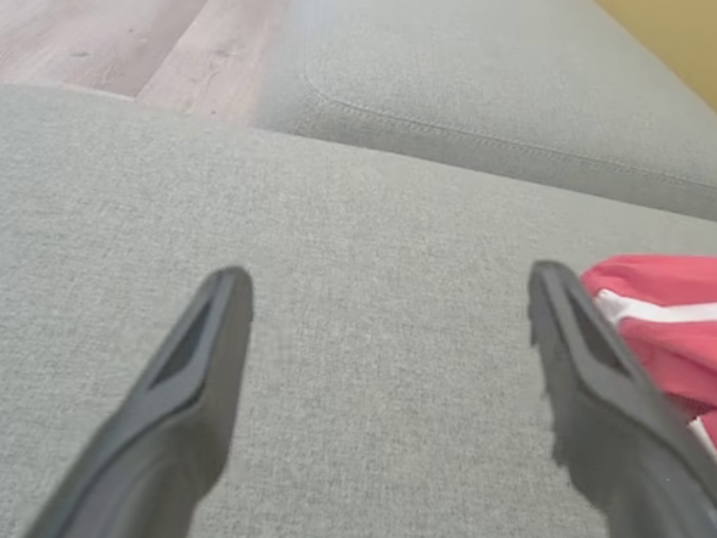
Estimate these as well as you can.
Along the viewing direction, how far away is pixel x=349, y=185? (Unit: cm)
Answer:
42.6cm
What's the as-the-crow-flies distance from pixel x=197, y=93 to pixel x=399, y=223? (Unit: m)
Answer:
1.080m
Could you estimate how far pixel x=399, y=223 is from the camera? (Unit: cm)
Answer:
39.6cm
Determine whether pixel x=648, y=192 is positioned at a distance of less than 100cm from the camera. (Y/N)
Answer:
Y
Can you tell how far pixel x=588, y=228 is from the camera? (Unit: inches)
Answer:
17.5in
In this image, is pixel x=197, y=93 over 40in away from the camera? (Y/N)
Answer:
Y
